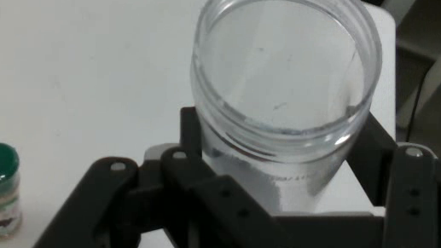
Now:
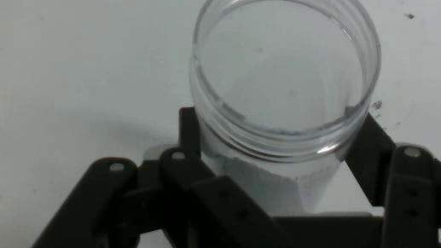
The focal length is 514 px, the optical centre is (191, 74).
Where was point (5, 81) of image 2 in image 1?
[31, 184]
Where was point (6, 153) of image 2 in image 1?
[31, 239]
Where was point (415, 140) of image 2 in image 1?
hidden
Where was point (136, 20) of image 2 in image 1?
[126, 140]
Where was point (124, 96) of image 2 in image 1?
hidden
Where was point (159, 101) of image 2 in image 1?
hidden
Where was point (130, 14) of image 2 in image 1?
[122, 135]
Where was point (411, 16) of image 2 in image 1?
hidden
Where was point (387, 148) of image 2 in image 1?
on the gripper
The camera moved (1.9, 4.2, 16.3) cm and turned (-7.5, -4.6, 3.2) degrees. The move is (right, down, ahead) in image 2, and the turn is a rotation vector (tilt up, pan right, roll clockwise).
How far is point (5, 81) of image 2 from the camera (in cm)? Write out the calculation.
Match in image 1: (31, 184)
Lens distortion: small
Corrected for the turn = (31, 184) rotated by (7.5, 4.6, -3.2) degrees = (82, 121)
Shift in x = 82 − 5 = 77 px
Pixels from centre = 82 − 191 = -109 px
Depth = (focal length × move right − pixels from centre × move ahead) ÷ shift = (514 × 1.9 − (-109) × 16.3) ÷ 77 = (976.6 − (-1776.7)) ÷ 77 = 2753.3 ÷ 77 = 35.8 cm
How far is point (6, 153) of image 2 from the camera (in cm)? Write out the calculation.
Match in image 1: (31, 239)
Lens distortion: small
Corrected for the turn = (31, 239) rotated by (7.5, 4.6, -3.2) degrees = (87, 172)
Shift in x = 87 − 6 = 81 px
Pixels from centre = 87 − 191 = -104 px
Depth = (focal length × move right − pixels from centre × move ahead) ÷ shift = (514 × 1.9 − (-104) × 16.3) ÷ 81 = (976.6 − (-1695.2)) ÷ 81 = 2671.8 ÷ 81 = 33.0 cm
